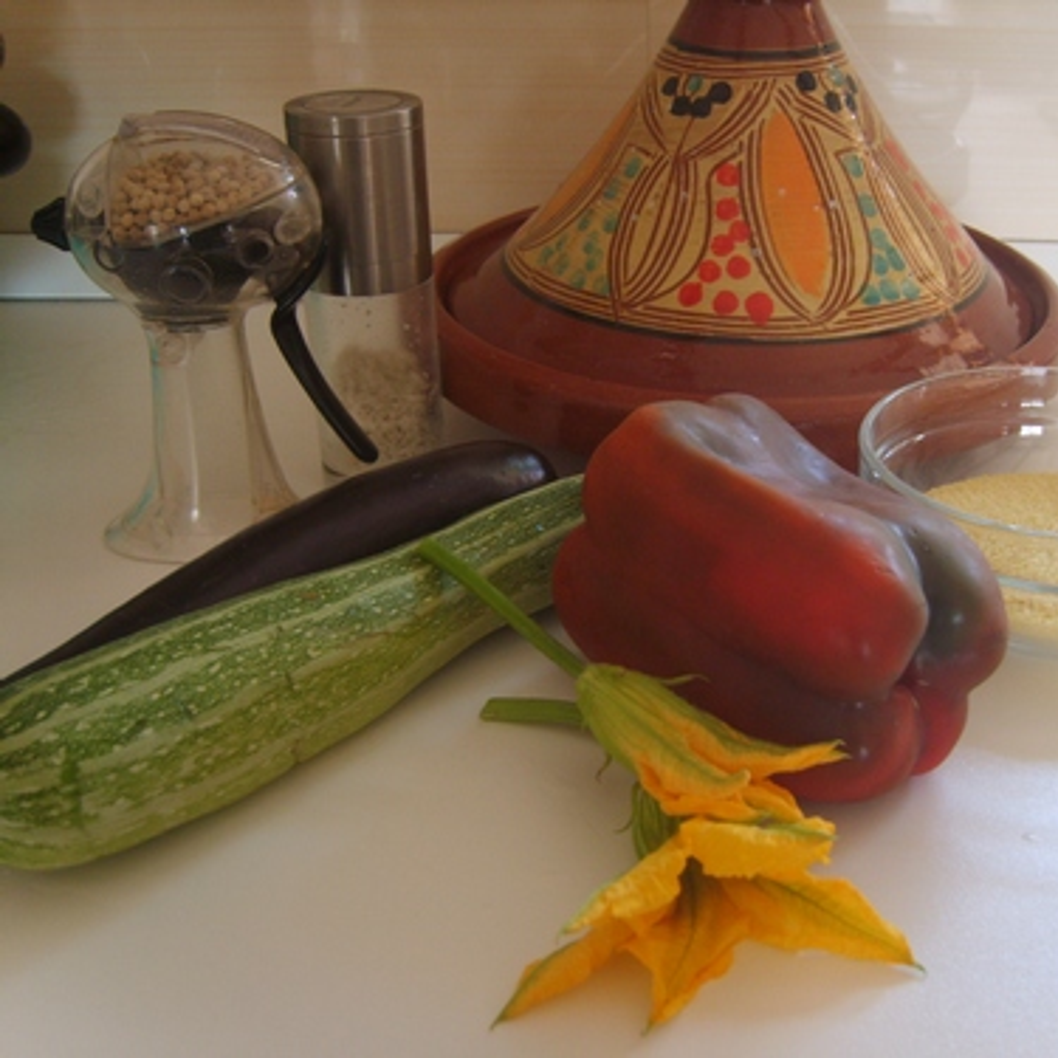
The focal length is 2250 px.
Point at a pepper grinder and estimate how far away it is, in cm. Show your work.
Position in the image: (373, 269)
Opposite edges: (356, 91), (387, 461)
Span in pixels = sqrt((387 - 356)**2 + (461 - 91)**2) = 371 px
True span ~ 12.8 cm
Distance = focal length * true span / span in pixels = 2250 * 12.8 / 371 = 77.6 cm
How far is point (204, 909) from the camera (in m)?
0.63
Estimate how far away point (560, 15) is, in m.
0.93
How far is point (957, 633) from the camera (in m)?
0.65
